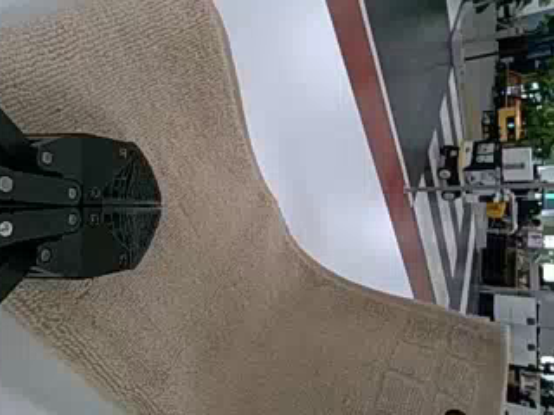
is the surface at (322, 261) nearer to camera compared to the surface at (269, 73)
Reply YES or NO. NO
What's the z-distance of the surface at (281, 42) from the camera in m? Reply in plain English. It's about 0.344 m away.
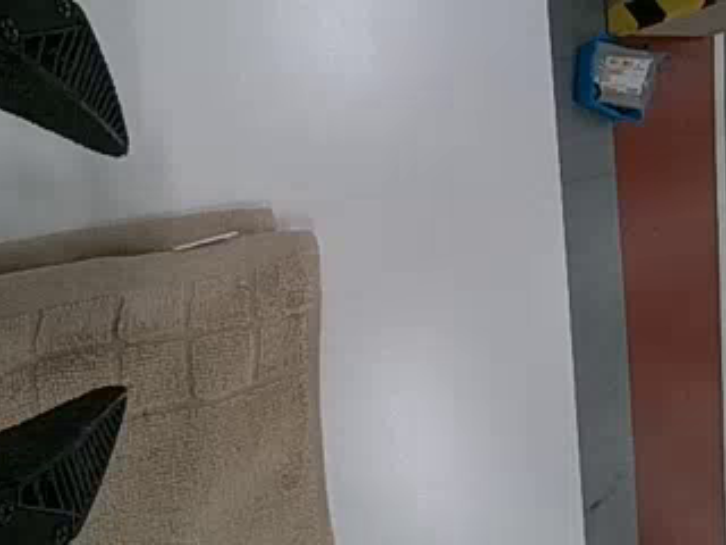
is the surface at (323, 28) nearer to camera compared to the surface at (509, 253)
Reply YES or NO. YES
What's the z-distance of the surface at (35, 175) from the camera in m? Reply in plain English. It's about 0.174 m away.
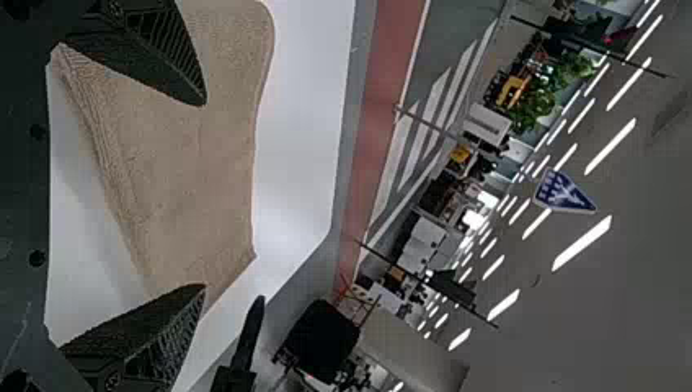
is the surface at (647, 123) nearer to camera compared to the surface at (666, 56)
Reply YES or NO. YES
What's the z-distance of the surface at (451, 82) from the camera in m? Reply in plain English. It's about 5.331 m away.
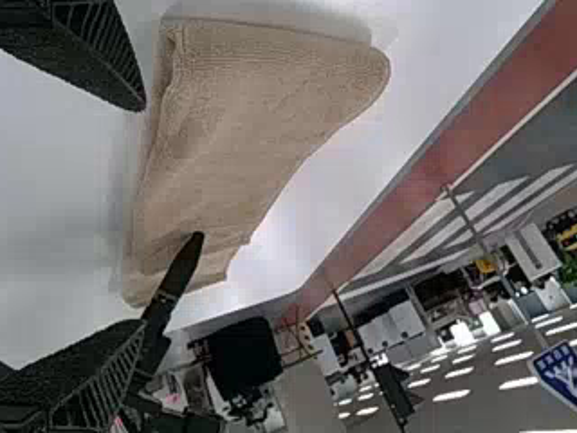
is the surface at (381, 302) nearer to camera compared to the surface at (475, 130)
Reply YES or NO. NO
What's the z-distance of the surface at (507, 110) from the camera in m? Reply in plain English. It's about 2.611 m away.
